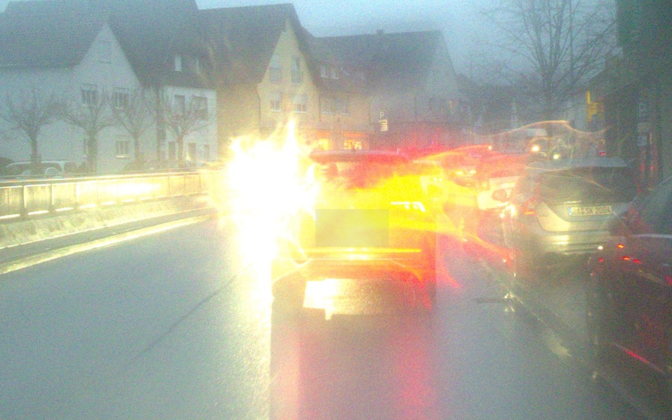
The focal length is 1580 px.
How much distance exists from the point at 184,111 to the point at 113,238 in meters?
50.3

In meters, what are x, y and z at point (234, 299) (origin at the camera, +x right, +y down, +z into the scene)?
(-1.06, 0.93, 16.71)

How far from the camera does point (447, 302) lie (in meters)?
16.8

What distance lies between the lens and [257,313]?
16.1 m

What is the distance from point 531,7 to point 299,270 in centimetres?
932

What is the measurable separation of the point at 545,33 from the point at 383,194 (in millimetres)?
9191

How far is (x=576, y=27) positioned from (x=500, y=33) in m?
1.27

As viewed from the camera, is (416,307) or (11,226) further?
(11,226)

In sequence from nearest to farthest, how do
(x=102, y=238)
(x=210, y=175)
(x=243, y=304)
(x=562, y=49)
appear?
(x=243, y=304) → (x=562, y=49) → (x=102, y=238) → (x=210, y=175)

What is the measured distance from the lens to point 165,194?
3834 centimetres

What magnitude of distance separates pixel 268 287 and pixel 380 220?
4.40 feet

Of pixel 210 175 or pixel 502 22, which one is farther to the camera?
pixel 210 175

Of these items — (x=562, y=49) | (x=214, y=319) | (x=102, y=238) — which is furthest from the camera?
(x=102, y=238)

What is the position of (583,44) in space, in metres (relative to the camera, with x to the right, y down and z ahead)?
(3.87, -2.57, 24.68)

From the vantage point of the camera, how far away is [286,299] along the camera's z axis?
16327mm

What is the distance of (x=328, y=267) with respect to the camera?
53.4 ft

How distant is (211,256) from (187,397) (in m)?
5.92

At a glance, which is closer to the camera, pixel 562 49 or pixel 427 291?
pixel 427 291

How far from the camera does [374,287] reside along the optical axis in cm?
1623

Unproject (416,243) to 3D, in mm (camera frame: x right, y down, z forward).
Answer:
(827, 342, 16269)

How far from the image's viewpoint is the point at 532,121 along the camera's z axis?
2471 centimetres

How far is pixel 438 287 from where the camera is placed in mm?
16373

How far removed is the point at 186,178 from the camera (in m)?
40.7
